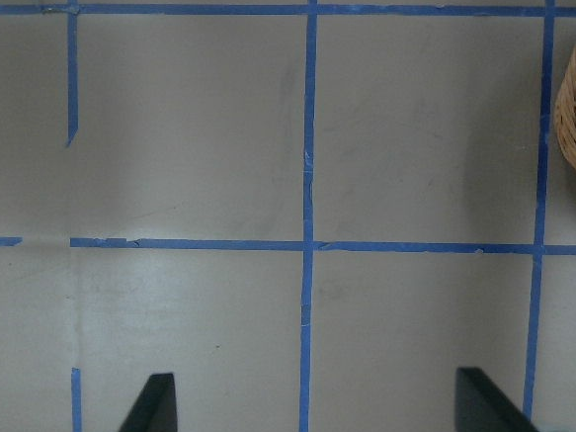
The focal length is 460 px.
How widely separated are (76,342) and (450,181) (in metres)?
0.425

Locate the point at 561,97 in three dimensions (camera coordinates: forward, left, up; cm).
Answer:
(41.9, -24.7, 10.7)

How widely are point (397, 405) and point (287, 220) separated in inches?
9.04

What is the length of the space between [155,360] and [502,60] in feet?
1.541

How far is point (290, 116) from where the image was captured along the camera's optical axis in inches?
18.29

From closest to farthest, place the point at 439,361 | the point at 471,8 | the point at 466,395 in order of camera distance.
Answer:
the point at 466,395, the point at 471,8, the point at 439,361

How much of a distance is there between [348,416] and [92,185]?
0.363 metres

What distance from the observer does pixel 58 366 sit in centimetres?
48.8

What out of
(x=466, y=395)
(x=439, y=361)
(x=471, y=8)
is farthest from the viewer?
(x=439, y=361)

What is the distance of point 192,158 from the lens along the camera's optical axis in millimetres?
468

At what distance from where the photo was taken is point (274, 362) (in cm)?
48.6

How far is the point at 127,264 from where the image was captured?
478 millimetres

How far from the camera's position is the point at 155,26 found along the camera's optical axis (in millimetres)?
457

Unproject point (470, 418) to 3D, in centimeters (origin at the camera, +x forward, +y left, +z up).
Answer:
(13.5, -5.3, -5.9)

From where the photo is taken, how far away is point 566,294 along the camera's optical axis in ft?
1.574

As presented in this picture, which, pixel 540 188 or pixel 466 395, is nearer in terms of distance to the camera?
pixel 466 395

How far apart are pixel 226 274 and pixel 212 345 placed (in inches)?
3.07

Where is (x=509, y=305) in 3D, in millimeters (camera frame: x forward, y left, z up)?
(481, -229, -93)

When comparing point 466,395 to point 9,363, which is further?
point 9,363

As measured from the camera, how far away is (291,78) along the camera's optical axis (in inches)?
18.17

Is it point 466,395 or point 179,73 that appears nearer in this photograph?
point 466,395

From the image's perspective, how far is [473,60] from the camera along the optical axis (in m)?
0.460

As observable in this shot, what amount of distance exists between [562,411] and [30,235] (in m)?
0.592
